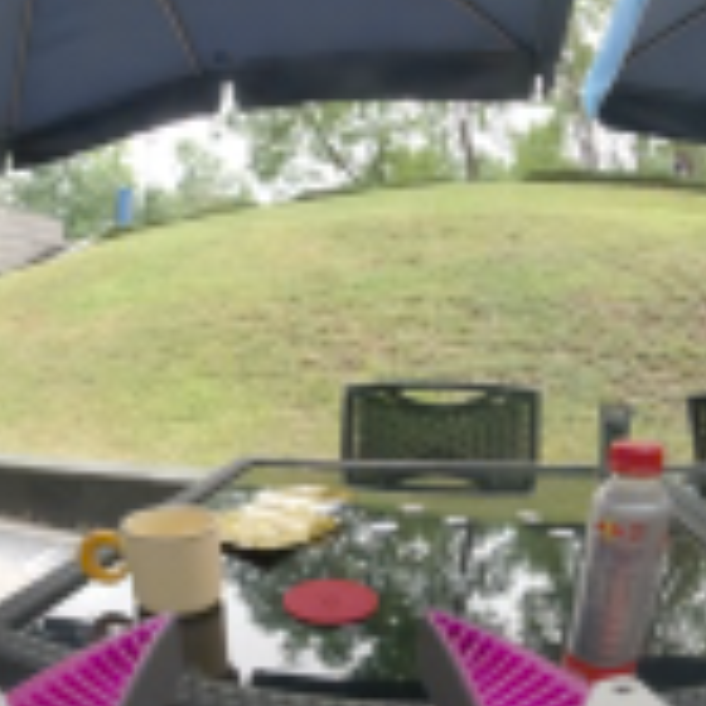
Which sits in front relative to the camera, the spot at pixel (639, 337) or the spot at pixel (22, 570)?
The spot at pixel (22, 570)
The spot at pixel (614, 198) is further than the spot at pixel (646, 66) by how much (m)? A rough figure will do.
~3.3 m
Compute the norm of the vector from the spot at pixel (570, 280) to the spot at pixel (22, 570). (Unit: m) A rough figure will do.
~4.3 m
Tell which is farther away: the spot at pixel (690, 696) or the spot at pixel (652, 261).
The spot at pixel (652, 261)
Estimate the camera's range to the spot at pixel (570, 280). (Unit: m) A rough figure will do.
~4.3 m
